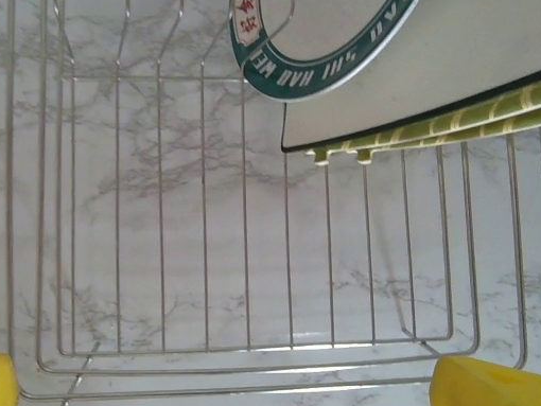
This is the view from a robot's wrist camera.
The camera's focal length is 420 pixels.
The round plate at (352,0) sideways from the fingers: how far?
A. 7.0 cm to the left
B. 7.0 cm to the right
B.

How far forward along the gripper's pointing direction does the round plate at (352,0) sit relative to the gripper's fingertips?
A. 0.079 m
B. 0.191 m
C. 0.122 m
B.

